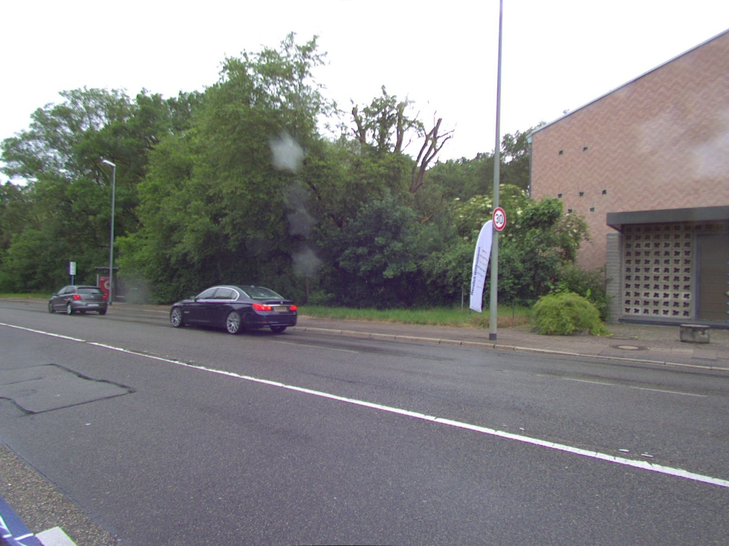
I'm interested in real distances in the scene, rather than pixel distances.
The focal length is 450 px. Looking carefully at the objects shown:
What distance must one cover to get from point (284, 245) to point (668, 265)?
52.5ft

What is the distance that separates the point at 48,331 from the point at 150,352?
7.03m

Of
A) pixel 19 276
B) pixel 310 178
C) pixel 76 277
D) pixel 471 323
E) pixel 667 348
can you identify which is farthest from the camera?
pixel 19 276

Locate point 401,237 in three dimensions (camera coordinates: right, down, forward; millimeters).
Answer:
(1621, -1514, 19927)

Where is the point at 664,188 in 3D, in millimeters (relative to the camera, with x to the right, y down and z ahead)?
(12967, -3575, 20186)

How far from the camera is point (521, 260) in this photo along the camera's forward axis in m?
18.1

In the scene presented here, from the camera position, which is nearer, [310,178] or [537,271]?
[537,271]

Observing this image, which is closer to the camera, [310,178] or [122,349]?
[122,349]

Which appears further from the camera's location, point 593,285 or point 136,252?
point 136,252

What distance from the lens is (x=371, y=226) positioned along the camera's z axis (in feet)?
66.1

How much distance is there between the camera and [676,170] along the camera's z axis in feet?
65.5

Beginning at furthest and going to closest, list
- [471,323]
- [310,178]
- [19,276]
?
[19,276], [310,178], [471,323]

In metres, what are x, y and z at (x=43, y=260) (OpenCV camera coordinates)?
(-34.14, -1.23, 47.00)

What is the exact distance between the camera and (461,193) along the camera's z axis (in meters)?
59.7

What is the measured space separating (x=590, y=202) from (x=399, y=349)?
15.6m

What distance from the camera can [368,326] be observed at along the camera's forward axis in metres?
16.3

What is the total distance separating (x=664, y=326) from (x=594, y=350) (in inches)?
288

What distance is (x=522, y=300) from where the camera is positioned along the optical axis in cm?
1822

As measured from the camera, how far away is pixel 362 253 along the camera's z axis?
19.8 m

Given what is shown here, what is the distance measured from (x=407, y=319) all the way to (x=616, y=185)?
12384 millimetres

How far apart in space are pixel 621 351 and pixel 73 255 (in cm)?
4838

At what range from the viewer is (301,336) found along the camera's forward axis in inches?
544

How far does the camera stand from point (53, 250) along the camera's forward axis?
4280 cm
